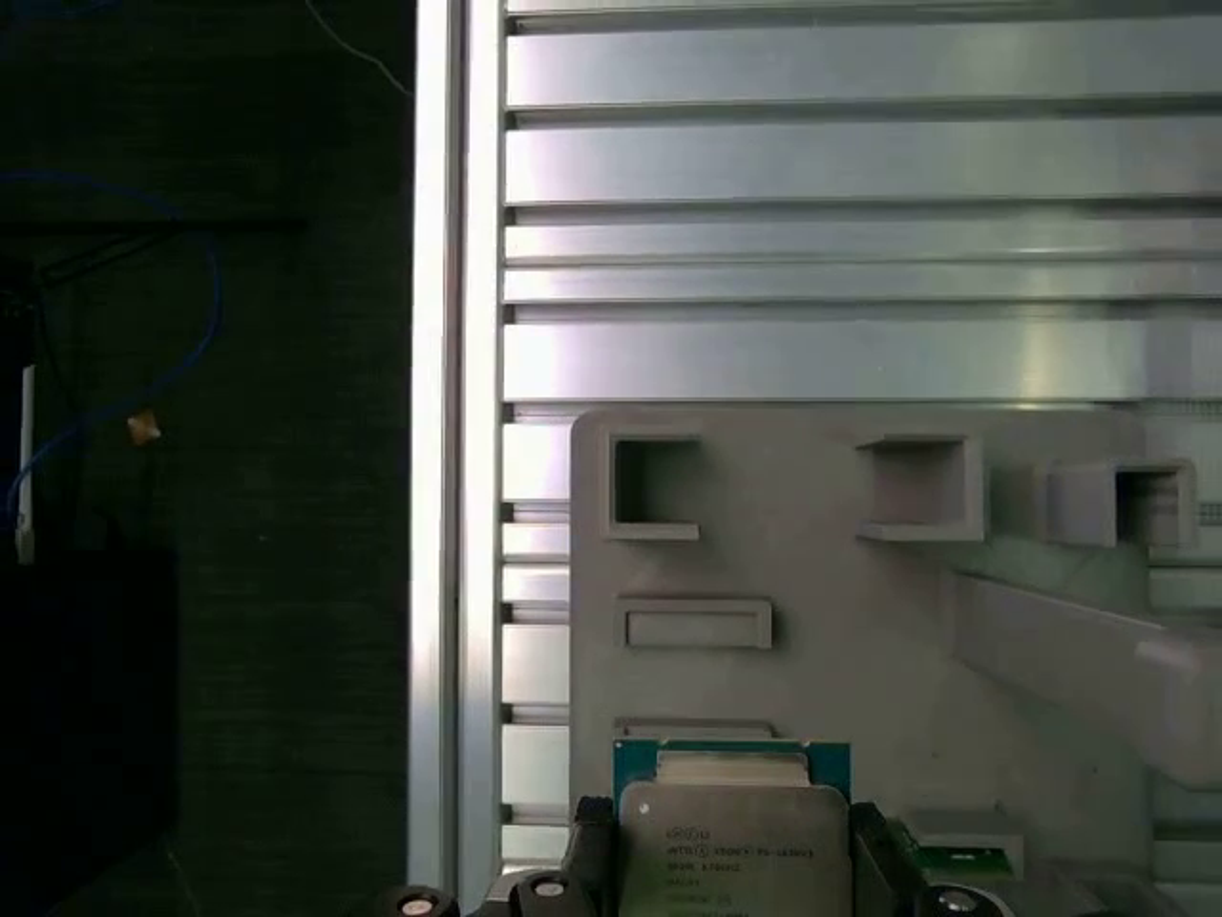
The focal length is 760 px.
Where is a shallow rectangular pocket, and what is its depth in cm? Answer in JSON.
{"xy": [695, 623], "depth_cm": 27.8}
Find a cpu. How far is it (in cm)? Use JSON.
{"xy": [736, 841], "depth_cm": 11.6}
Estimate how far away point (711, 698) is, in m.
0.29
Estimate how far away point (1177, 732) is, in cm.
14.8
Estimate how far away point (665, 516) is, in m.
0.29
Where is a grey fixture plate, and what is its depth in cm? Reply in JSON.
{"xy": [820, 631], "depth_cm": 28.5}
